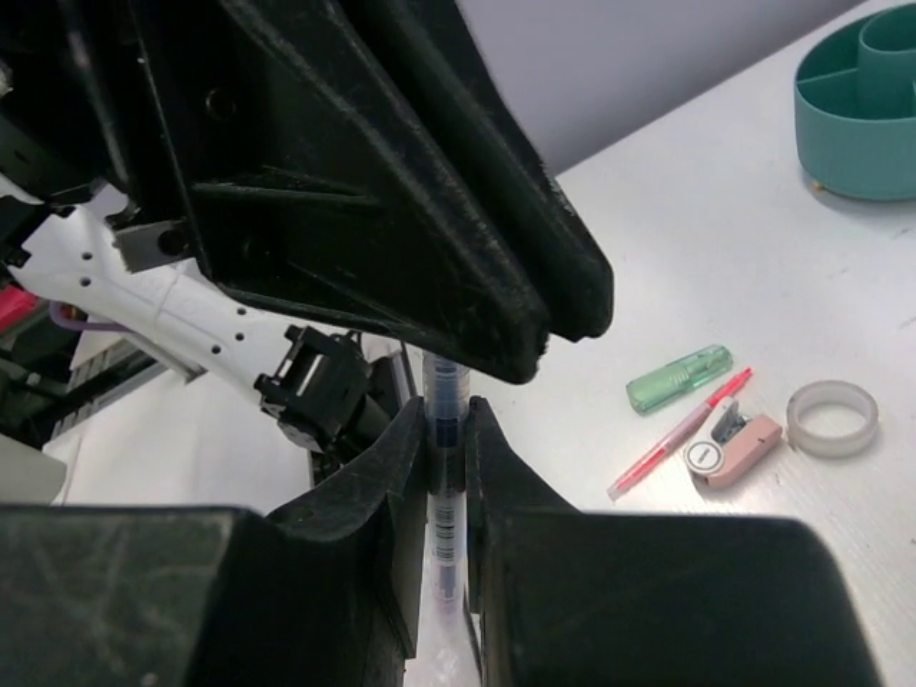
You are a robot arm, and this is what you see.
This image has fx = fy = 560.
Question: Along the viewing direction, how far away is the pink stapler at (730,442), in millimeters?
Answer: It's about 381 mm away.

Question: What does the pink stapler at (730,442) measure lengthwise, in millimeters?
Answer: Roughly 58 mm at its longest.

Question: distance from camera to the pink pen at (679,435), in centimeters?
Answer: Looks like 41.9 cm.

